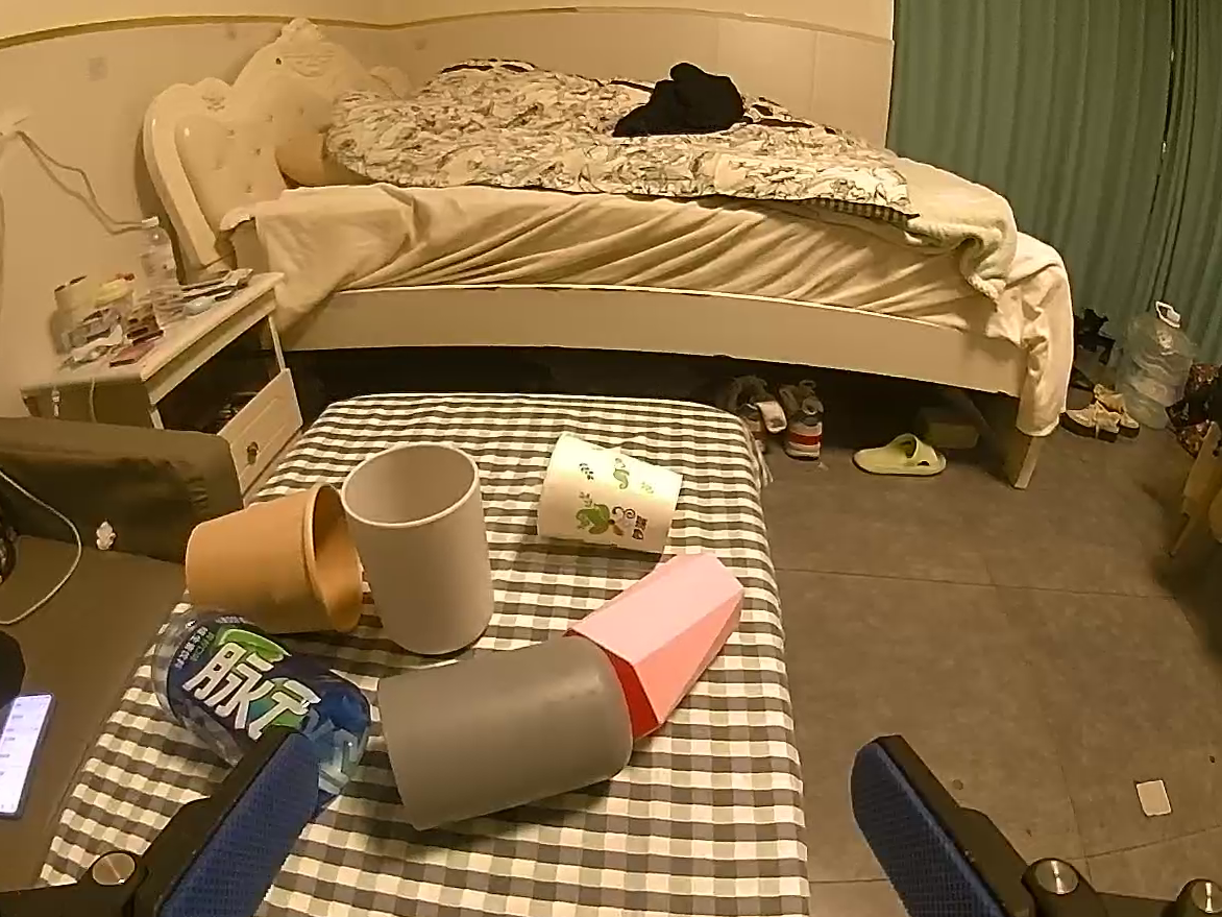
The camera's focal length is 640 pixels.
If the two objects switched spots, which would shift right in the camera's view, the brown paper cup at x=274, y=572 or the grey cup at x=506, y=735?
the brown paper cup
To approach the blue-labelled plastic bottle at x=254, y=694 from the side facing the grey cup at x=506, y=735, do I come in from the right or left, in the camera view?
right
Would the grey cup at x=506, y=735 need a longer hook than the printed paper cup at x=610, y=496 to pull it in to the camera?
no
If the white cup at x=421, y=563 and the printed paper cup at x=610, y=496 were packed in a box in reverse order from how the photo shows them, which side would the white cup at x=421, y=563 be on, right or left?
right
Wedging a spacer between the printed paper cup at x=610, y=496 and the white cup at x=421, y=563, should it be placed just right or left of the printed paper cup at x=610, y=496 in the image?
left
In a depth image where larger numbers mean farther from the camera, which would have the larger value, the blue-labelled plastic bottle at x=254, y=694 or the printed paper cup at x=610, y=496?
the printed paper cup
